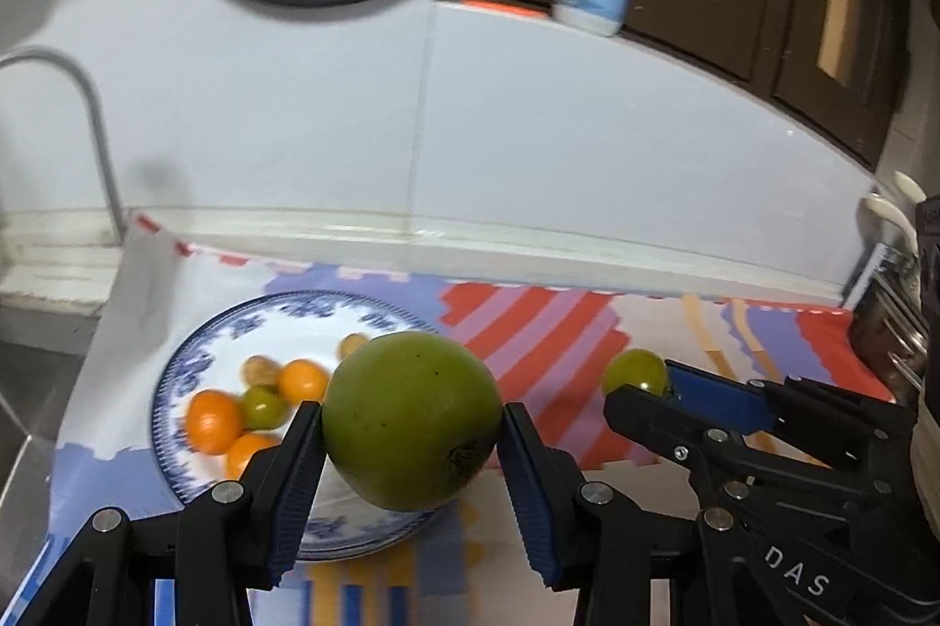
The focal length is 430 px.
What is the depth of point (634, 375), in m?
0.14
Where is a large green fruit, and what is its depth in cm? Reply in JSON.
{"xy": [410, 409], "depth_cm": 9.6}
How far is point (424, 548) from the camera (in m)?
0.21
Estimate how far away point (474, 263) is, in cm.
38.6
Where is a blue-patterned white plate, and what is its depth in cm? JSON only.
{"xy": [294, 324], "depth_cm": 32.9}
